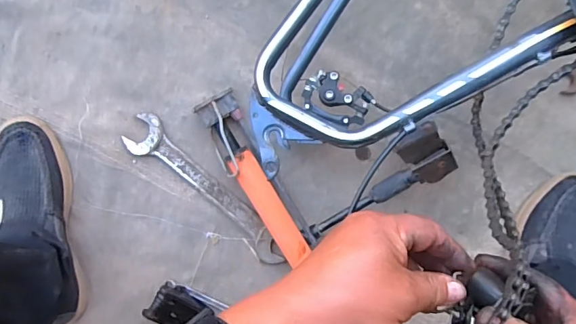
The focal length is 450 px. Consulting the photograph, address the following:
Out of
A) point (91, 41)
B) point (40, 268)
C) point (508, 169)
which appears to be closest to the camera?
point (40, 268)

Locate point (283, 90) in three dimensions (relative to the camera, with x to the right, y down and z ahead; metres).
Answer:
(-0.006, -0.089, 0.559)

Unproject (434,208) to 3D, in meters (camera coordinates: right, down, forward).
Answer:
(0.208, 0.066, 0.636)

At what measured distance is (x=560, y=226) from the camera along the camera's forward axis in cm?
59.2

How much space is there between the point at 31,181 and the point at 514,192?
644 mm

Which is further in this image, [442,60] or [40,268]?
[442,60]

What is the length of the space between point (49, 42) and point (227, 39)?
226 mm

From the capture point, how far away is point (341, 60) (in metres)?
0.609

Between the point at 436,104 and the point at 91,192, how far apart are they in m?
0.447

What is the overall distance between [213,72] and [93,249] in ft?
0.942

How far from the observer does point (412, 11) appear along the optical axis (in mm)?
612

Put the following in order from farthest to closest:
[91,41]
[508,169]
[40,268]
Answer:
[508,169] → [91,41] → [40,268]

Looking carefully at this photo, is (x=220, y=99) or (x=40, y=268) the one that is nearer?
(x=40, y=268)

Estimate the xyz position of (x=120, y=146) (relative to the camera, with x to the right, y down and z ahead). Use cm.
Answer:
(-22.1, -2.0, 59.0)

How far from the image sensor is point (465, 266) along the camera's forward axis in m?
0.311

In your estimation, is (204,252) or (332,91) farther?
(204,252)

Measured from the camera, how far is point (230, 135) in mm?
581

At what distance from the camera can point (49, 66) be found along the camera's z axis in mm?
579

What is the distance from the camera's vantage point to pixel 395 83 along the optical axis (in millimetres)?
619

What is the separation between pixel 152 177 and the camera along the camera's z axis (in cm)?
60.2

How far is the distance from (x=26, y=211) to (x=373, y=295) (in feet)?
1.475

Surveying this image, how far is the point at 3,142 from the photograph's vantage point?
555 mm

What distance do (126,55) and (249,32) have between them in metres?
0.165
